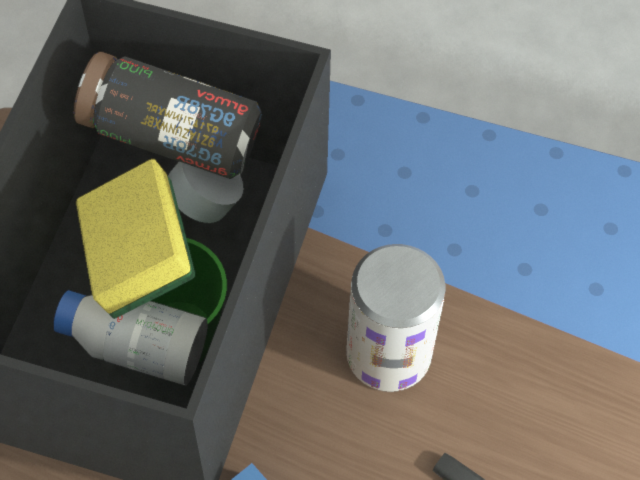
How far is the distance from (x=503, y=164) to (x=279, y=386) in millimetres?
277

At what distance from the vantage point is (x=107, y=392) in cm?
82.0

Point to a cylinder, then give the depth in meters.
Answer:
[204, 192], 0.970 meters

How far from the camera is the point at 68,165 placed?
1.052 m

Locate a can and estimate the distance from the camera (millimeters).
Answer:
(394, 316), 901 millimeters

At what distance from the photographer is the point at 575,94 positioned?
2072 millimetres

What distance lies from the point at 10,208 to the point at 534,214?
424 millimetres

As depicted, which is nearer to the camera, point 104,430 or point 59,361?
point 104,430

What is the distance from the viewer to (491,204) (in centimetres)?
109.1

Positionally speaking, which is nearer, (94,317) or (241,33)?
(94,317)

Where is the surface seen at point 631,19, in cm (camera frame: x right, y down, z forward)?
(51.0, -36.1, 214.7)

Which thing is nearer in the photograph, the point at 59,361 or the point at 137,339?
the point at 137,339

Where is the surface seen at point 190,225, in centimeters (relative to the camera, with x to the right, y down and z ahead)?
(-10.6, -1.2, 107.1)

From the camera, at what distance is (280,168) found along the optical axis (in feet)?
2.959

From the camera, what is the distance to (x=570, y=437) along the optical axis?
3.244 ft

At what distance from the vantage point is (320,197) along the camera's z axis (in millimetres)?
1092

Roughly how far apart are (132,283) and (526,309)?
0.341 meters

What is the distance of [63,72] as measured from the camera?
0.986 meters

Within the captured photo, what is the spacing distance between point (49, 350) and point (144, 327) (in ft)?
0.530
